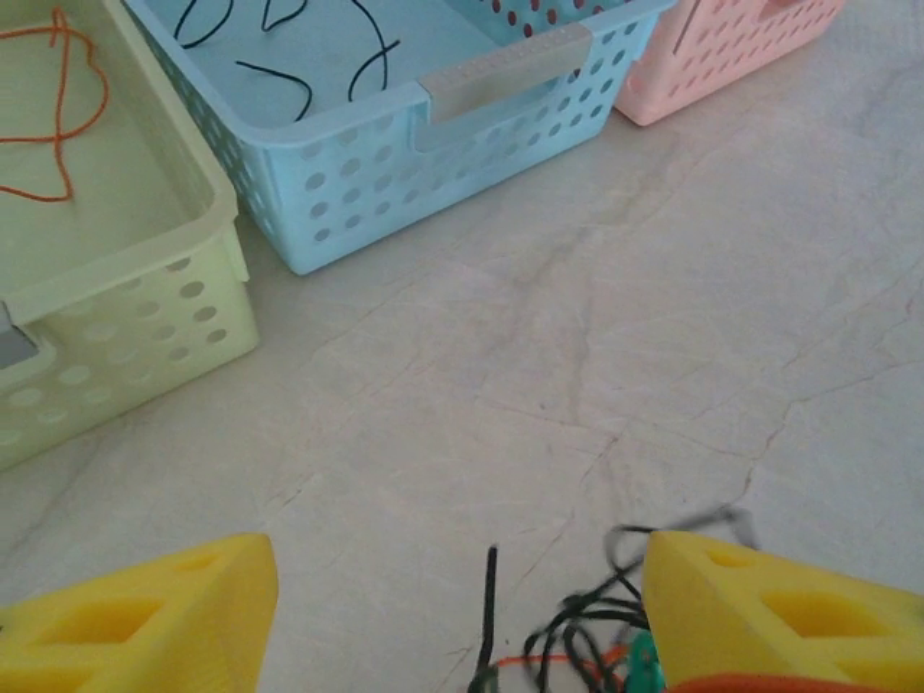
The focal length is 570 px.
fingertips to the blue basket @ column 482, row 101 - 176 millimeters
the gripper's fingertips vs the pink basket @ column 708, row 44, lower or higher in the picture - lower
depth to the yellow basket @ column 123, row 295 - 165 millimeters
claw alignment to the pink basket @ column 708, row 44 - right: 130 millimeters / up: 86 millimeters
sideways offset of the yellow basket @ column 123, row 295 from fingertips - left: 97 millimeters
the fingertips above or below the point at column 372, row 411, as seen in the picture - below
